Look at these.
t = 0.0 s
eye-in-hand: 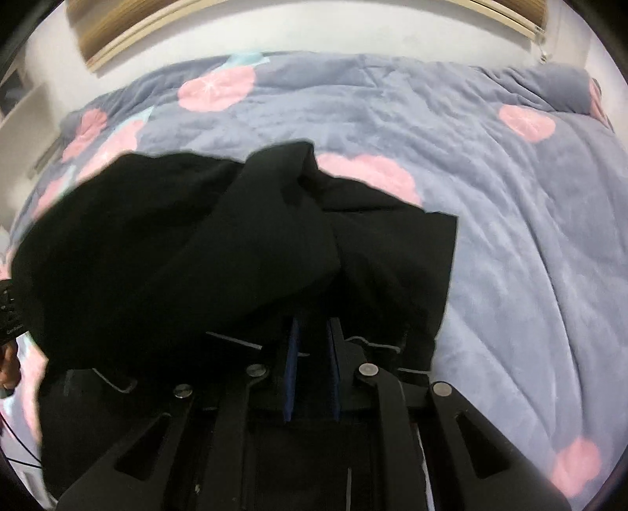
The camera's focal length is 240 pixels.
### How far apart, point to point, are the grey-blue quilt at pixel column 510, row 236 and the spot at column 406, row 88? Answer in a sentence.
Between the grey-blue quilt at pixel column 510, row 236 and the spot at column 406, row 88, the distance is 34 cm.

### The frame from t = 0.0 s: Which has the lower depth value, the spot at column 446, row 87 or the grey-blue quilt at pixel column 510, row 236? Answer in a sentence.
Weighing the spot at column 446, row 87 against the grey-blue quilt at pixel column 510, row 236 for camera distance, the nearer is the grey-blue quilt at pixel column 510, row 236.

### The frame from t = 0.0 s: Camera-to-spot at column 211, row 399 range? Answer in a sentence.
The z-distance from the camera to the spot at column 211, row 399 is 6 cm.

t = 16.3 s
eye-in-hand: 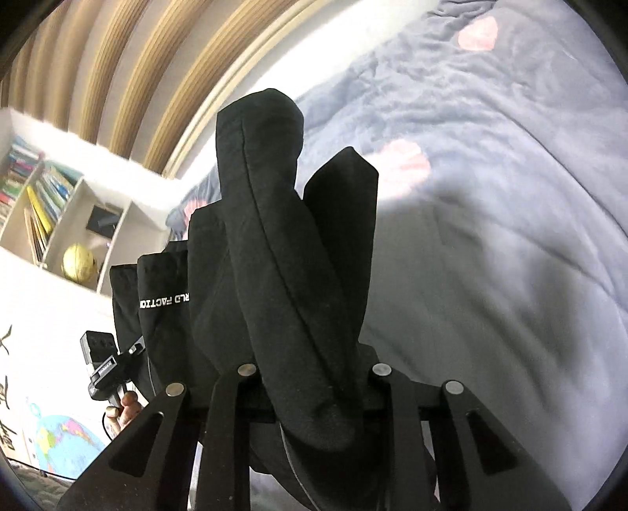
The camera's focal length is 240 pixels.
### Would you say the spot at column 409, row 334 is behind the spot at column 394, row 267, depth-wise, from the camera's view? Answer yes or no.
No.

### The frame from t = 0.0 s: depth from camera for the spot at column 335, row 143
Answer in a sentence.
Seen from the camera, the spot at column 335, row 143 lies at a depth of 31 cm.

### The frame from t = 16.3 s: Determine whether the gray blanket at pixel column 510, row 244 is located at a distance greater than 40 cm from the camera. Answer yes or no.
No.

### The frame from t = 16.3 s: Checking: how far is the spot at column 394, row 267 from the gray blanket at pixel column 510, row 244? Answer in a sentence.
The distance of the spot at column 394, row 267 from the gray blanket at pixel column 510, row 244 is about 17 cm.

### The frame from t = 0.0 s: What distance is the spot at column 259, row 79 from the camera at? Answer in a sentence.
Looking through the camera, the spot at column 259, row 79 is about 40 cm away.

